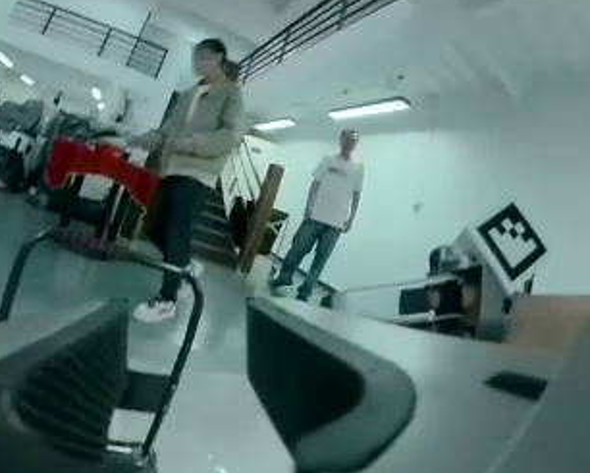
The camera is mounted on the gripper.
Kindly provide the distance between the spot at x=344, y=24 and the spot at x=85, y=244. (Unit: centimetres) Around 364 centimetres.
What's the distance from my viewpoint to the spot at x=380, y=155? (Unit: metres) Around 3.76 metres.
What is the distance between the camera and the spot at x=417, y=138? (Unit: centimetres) Around 336 centimetres.
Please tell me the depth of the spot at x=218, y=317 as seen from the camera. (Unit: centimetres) Around 190 centimetres.
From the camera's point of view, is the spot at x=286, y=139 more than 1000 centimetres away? No.
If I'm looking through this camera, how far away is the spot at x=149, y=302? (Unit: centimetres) Around 151 centimetres.
